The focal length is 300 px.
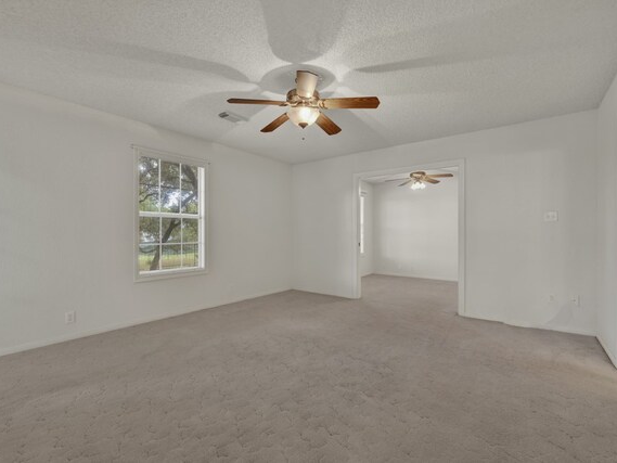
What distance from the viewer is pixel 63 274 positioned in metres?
3.35

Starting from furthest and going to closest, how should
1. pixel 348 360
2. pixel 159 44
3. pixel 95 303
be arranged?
pixel 95 303 > pixel 348 360 > pixel 159 44

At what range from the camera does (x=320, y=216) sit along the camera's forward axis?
5986 millimetres

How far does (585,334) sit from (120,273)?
5.69 m

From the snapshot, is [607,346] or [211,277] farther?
[211,277]

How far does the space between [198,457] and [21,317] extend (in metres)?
2.77

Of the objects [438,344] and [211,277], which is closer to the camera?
[438,344]

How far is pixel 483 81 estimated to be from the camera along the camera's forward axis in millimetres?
2892

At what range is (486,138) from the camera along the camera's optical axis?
422cm

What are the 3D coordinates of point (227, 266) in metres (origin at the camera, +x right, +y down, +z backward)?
(-1.38, 0.59, -5.13)

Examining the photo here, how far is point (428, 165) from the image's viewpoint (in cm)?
469

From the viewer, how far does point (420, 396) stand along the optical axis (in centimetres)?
225

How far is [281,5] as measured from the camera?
75.2 inches

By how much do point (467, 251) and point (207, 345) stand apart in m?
3.69

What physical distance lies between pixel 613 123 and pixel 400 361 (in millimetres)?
3061

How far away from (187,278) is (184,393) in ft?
8.15

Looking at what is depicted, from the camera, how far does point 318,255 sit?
6.02 metres

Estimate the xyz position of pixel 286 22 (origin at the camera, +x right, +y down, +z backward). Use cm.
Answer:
(-15, -142, -205)

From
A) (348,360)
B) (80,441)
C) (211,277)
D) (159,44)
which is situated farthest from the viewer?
(211,277)

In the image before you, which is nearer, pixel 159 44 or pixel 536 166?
pixel 159 44

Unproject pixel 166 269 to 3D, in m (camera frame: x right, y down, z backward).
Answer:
(-2.05, 0.55, -4.36)

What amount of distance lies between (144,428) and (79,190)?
2.85 m

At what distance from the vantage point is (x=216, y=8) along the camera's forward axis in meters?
1.93
